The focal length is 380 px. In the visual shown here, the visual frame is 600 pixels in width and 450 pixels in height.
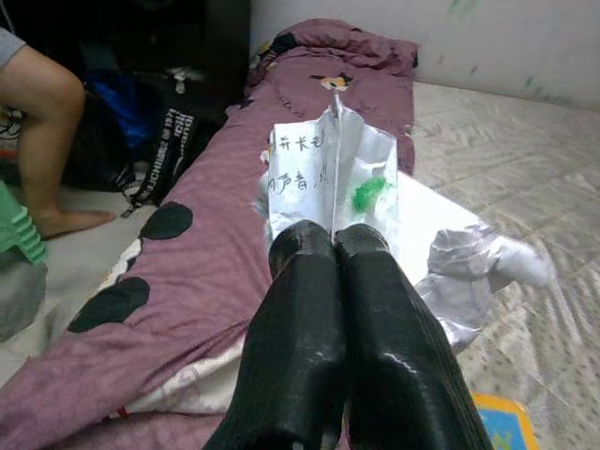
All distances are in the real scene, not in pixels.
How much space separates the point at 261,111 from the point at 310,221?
87.9 cm

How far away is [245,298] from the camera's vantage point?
491 mm

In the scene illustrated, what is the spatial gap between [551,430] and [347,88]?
930 millimetres

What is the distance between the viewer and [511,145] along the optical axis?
0.992 m

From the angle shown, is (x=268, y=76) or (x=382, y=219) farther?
(x=268, y=76)

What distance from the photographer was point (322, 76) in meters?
1.164

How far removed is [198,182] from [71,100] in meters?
0.459

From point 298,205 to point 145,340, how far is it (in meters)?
0.366

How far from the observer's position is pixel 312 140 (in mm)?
126

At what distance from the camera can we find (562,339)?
0.527m

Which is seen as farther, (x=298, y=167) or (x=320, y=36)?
(x=320, y=36)

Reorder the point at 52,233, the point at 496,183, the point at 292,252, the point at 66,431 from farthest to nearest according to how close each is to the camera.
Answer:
the point at 52,233, the point at 496,183, the point at 66,431, the point at 292,252

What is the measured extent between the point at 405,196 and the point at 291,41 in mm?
1283

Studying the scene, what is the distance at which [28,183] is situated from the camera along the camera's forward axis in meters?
0.961

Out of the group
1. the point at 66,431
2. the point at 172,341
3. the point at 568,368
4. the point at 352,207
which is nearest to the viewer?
the point at 352,207

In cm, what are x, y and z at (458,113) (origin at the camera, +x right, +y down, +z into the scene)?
(47.3, -32.2, 113.2)

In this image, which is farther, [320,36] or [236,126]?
[320,36]

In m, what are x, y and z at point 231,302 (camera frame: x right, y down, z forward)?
(-0.086, 0.101, 0.484)

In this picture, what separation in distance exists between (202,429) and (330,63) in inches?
44.87

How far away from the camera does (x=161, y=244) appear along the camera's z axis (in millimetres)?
565

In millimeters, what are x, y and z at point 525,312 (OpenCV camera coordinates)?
(331, 132, 559)

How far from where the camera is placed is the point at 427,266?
0.423 feet

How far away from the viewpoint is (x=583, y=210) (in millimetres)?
788
